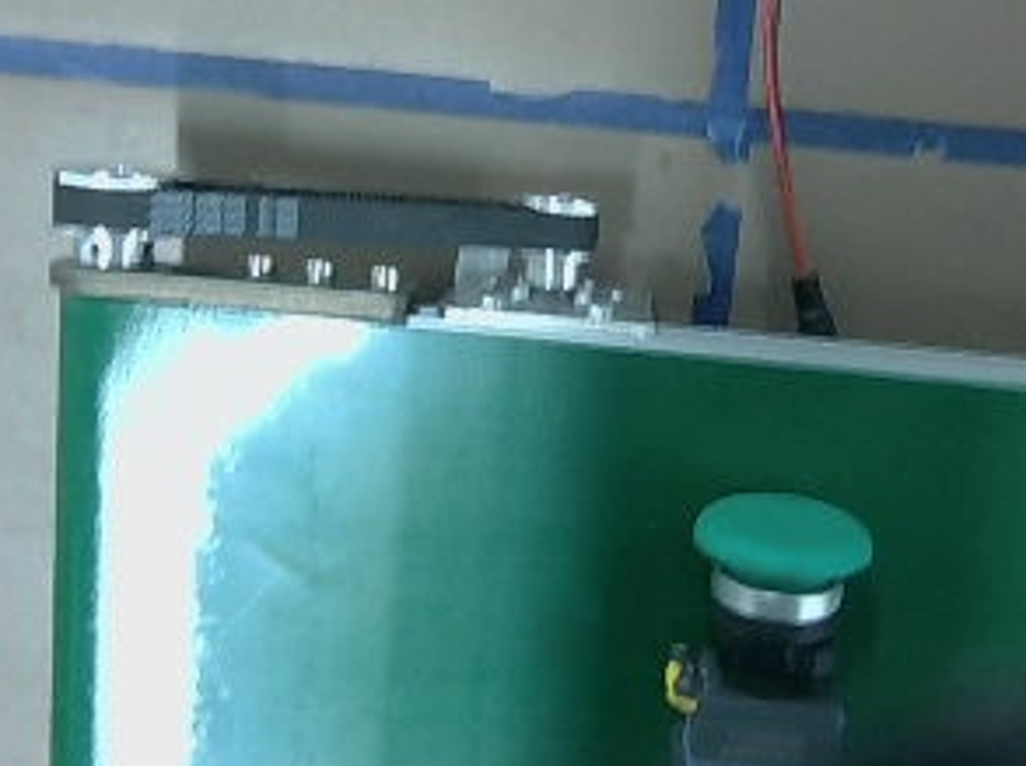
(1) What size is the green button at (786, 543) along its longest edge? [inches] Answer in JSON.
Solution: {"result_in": 1.5}
